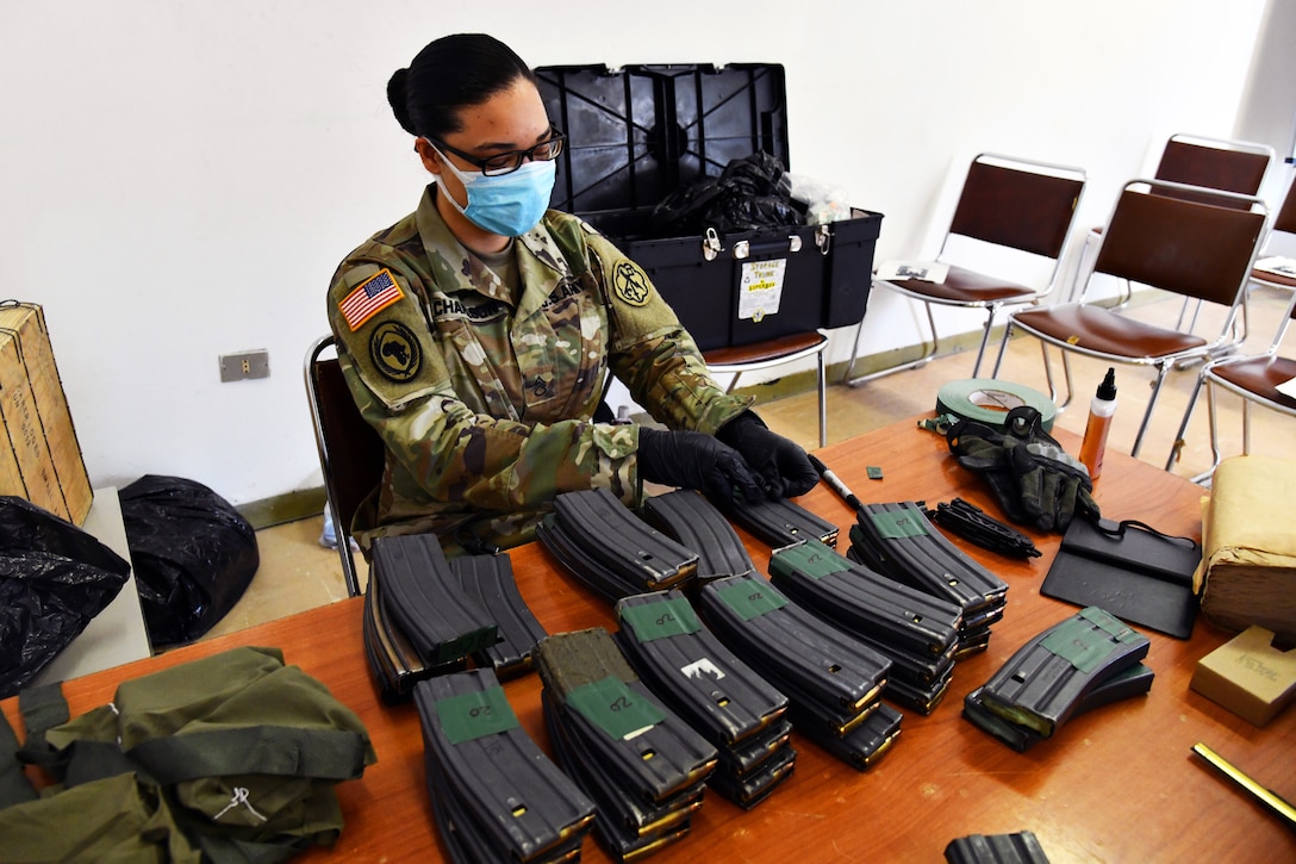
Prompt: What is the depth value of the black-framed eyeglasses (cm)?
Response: 122.1 cm

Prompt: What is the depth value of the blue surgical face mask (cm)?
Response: 123.6 cm

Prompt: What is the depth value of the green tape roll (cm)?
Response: 136.2 cm

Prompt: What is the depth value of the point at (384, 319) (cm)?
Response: 117.6 cm

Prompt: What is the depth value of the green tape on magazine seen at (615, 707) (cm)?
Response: 83.5 cm

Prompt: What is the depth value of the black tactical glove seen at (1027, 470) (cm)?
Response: 118.9 cm

